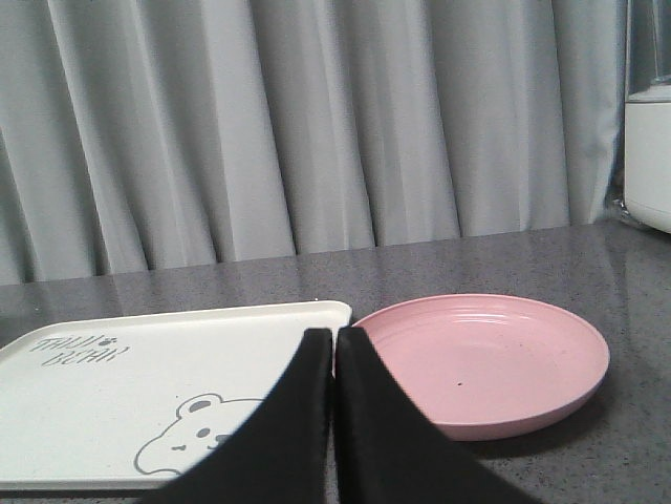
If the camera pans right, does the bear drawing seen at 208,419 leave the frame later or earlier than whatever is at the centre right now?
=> earlier
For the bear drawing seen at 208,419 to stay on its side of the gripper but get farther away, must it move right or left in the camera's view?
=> left
